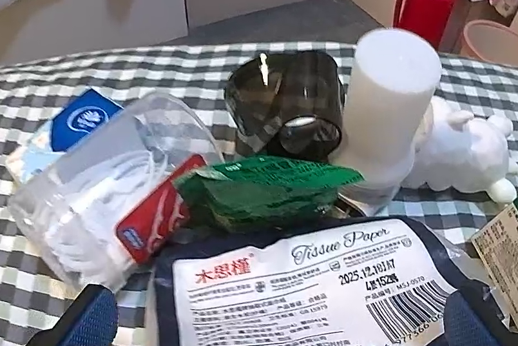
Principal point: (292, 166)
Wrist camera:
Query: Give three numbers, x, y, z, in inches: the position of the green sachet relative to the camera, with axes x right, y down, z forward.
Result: (-0.3, 0.2, 5.9)
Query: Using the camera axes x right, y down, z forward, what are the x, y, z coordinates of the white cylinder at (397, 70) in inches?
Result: (1.6, -1.4, 5.0)
